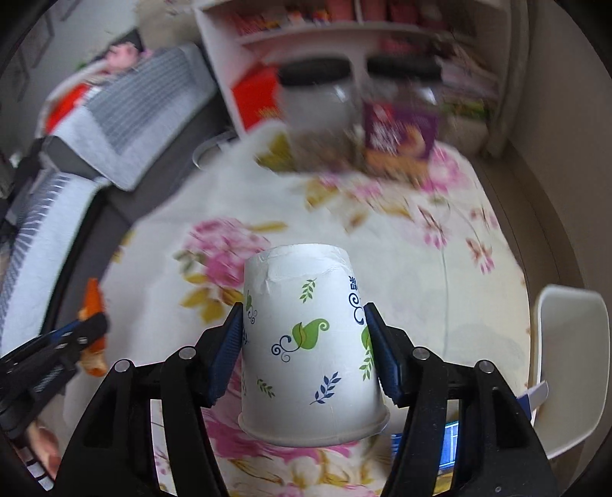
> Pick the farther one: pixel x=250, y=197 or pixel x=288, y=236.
Pixel x=250, y=197
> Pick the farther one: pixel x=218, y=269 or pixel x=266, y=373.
Pixel x=218, y=269
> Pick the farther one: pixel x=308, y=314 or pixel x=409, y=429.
Pixel x=308, y=314
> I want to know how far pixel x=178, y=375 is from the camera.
6.1 cm
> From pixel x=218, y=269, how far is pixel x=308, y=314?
21.3 cm
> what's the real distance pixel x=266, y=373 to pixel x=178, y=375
3.5 cm
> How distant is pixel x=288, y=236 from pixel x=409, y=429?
25.5 cm
